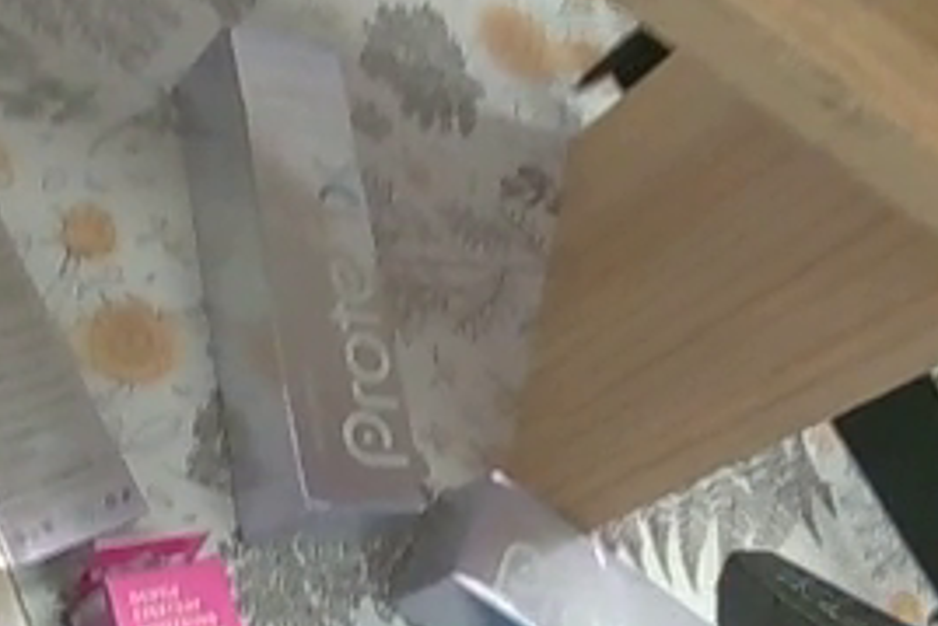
What width must the gripper clear to close on the silver-grey box at [327, 459]?
1. 0.029 m
2. 0.056 m
2
From the camera, how far is the silver-grey box at [327, 459]?
1. 0.681 m
2. 0.240 m
3. 0.404 m
3
